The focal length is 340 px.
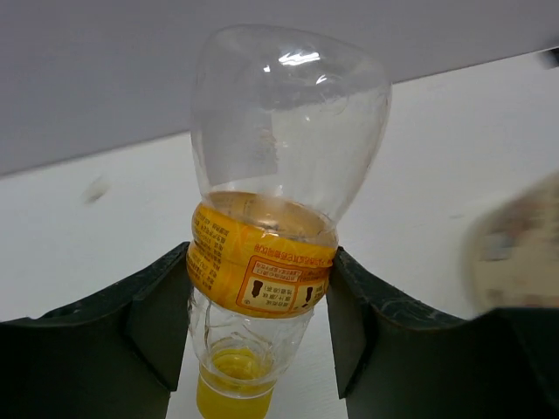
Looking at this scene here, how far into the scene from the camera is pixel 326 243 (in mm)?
123

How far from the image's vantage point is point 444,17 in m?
0.408

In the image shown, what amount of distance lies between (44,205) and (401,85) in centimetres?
51.6

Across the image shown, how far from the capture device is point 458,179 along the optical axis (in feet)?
1.540

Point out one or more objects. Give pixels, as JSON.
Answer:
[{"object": "clear plastic bottle", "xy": [272, 218]}]

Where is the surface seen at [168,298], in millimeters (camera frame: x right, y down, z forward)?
(-33, 27, 108)

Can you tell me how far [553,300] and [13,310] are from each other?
54.2cm

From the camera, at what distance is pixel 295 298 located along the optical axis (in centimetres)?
11.4

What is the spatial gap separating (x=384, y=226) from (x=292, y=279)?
1.168 feet

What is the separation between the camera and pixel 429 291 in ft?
1.369

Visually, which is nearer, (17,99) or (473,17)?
(17,99)

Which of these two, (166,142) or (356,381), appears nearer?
(356,381)

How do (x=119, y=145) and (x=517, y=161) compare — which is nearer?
(x=119, y=145)

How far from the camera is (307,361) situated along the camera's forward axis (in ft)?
1.259

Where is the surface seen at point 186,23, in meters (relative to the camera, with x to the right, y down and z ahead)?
(-0.079, -0.174, 0.312)

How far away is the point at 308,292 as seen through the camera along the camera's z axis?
0.386ft

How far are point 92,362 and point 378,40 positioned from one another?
45.2 cm

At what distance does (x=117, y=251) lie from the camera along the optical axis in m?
0.407
